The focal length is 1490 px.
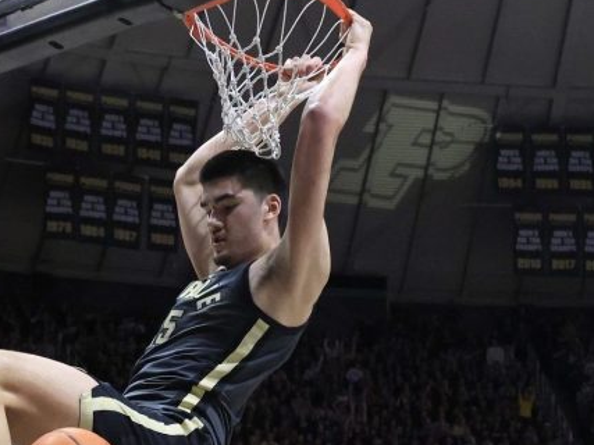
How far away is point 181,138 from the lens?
27.0m

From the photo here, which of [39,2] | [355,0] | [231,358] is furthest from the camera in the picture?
[355,0]

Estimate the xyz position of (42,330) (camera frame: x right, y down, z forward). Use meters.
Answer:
(-4.74, 2.01, 27.54)

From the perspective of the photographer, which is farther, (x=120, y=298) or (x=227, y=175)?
(x=120, y=298)

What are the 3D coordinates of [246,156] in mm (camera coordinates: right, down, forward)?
(-190, -251, 5640)

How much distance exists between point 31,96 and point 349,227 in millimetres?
7366

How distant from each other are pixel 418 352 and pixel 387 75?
574 centimetres

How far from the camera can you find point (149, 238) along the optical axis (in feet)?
88.7

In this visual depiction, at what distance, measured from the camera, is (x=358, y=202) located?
2964cm

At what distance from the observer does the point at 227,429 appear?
209 inches

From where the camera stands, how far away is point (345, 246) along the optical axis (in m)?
30.5

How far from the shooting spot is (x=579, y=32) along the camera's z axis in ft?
89.5

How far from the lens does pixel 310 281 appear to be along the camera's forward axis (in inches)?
209

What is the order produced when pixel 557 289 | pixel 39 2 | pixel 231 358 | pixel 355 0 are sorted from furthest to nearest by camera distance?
pixel 557 289, pixel 355 0, pixel 39 2, pixel 231 358

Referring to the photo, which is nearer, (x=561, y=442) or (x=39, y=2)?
(x=39, y=2)

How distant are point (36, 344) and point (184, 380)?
22.3 meters

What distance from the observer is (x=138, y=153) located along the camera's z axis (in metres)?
26.8

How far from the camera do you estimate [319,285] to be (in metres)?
5.36

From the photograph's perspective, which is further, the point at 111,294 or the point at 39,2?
the point at 111,294

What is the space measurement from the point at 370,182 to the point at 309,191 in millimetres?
24069

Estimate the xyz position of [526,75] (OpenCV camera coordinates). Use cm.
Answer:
(431, -275, 2801)

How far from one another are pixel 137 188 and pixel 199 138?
5.53ft

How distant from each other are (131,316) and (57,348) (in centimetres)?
242
